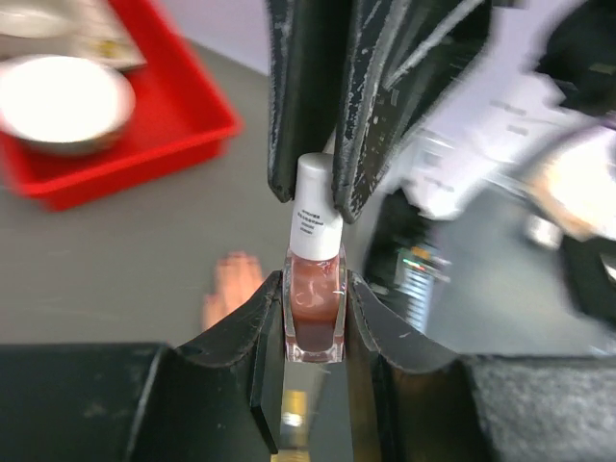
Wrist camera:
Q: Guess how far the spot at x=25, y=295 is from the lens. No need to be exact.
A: 445 mm
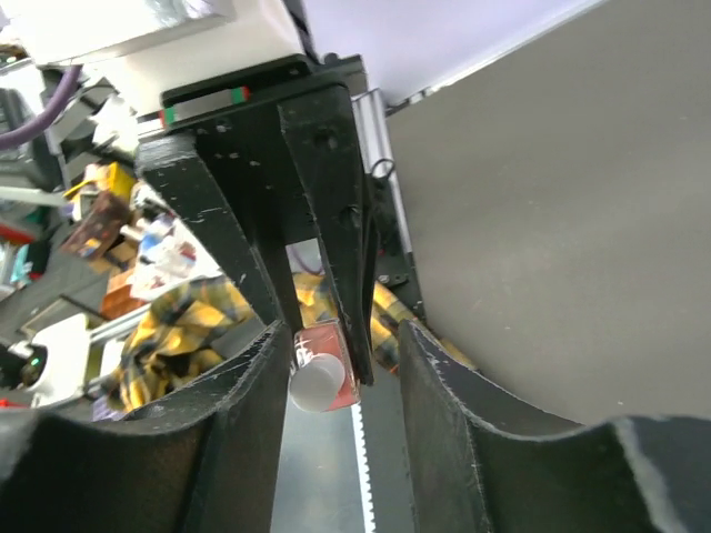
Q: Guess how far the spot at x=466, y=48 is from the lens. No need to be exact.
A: 765 mm
